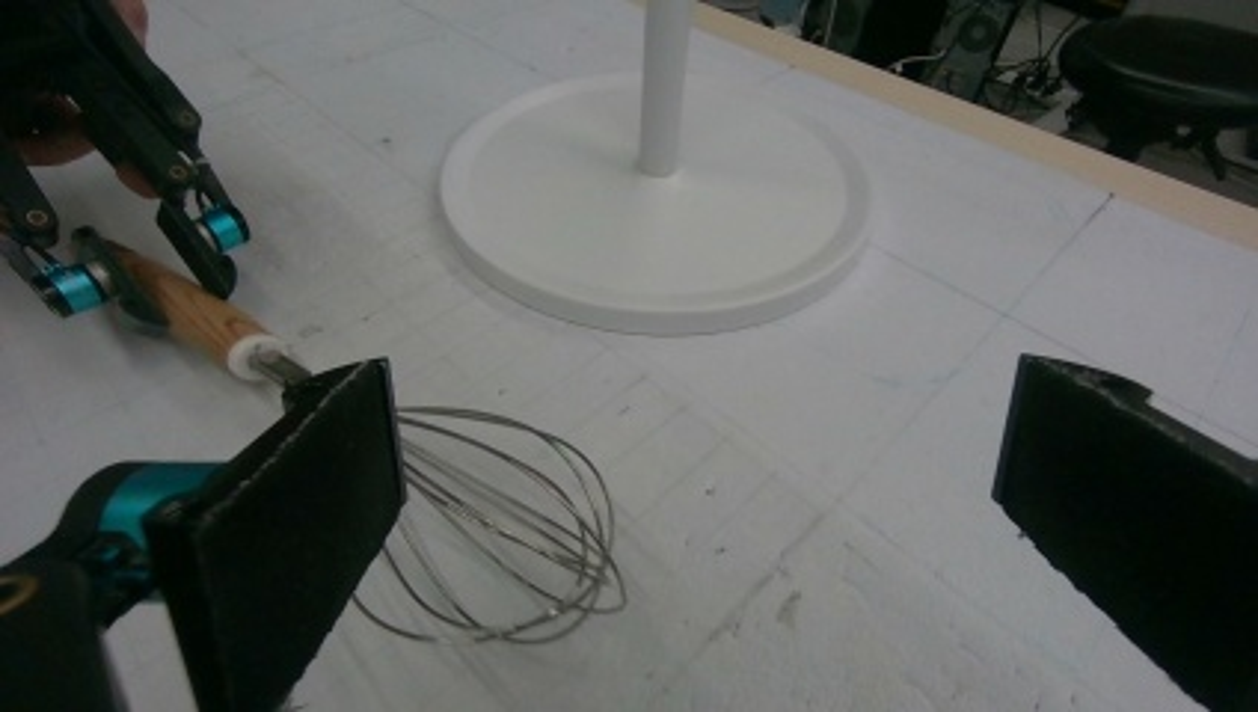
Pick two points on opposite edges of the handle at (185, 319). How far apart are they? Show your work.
True size ≈ 1.8 cm
Endpoints: (176, 335), (202, 292)
Size in pixels = sqrt((202 - 176)^2 + (335 - 292)^2) = 50 px
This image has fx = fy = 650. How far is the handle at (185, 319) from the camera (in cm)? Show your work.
Depth = focal length * true size / size in pixels = 650 * 1.8 / 50 = 23.4 cm
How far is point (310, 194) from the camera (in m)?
0.313
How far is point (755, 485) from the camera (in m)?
0.207
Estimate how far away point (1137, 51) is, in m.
0.976
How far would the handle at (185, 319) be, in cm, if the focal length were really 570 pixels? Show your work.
Depth = focal length * true size / size in pixels = 570 * 1.8 / 50 = 20.5 cm
